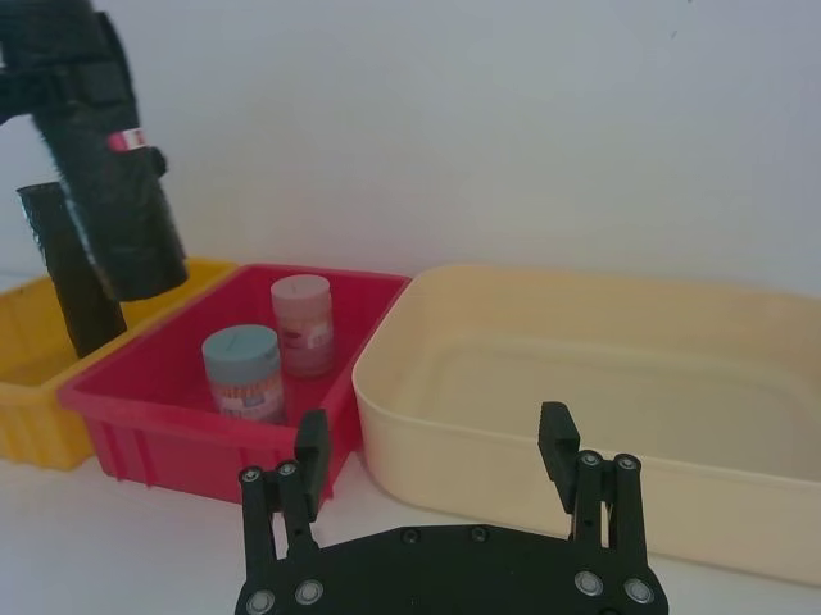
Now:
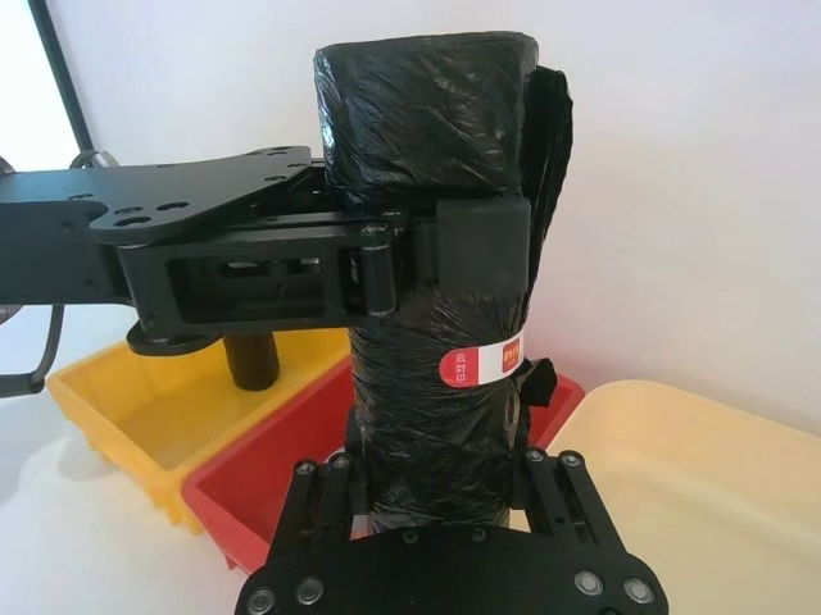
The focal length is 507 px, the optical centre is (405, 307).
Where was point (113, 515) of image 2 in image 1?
out of view
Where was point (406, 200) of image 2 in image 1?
moved
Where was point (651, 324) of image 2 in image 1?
[449, 228]
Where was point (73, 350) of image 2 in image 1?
out of view
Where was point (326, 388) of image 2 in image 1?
[190, 314]
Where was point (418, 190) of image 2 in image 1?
moved
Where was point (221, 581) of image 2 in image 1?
[110, 494]
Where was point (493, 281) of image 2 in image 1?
moved
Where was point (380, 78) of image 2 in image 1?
moved
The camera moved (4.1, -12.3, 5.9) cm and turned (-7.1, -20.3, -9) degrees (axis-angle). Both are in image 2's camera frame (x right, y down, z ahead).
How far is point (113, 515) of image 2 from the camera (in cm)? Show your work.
In image 1: out of view, so can't triangulate
Depth ~ 37.3 cm
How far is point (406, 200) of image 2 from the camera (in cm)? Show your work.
In image 1: it moved, so can't triangulate
Depth ~ 10.5 cm
